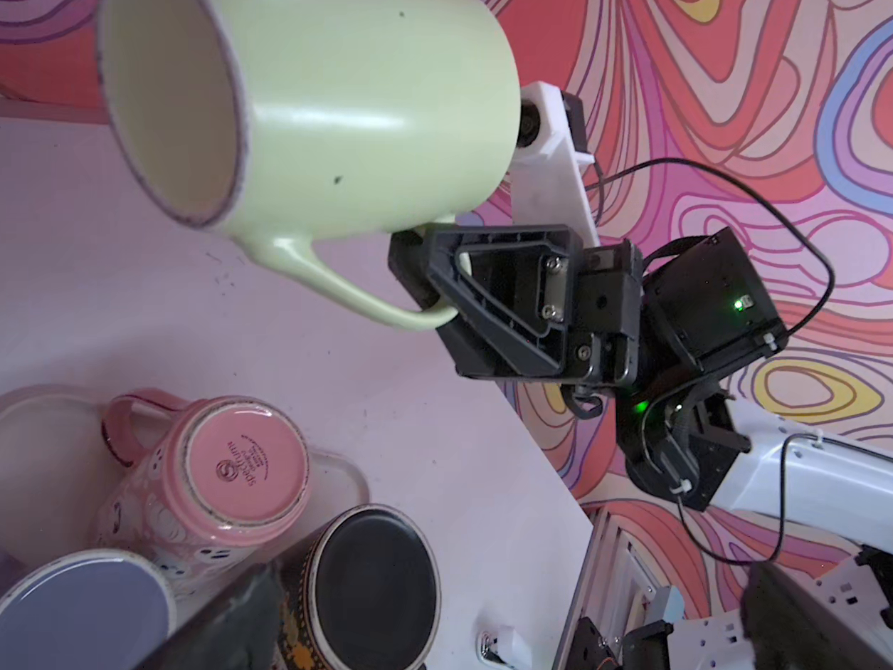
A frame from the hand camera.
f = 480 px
- Which way, left or right, should the tan mug at pixel 309,81 be pushed, as seen from the camera, to bring it to the middle of the picture? Answer in JSON.
- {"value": "right"}
- Were both items moved onto the same ray from the camera without changing their distances, which would be the occluded one, the black mug at pixel 357,576 or the tan mug at pixel 309,81? Answer in JSON.
- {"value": "the black mug"}
- To bring the black mug at pixel 357,576 and the gripper together by moving only the gripper, which way should it go in the camera view: right or left? Answer in JSON.
- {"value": "left"}
- For someone looking through this camera's viewfinder, is the tan mug at pixel 309,81 on their right or left? Answer in JSON.
- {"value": "left"}
- To place a caption next to the black mug at pixel 357,576 inside the gap between the black mug at pixel 357,576 and the gripper, should it sit to the right or left of the black mug at pixel 357,576? Answer in JSON.
- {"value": "right"}
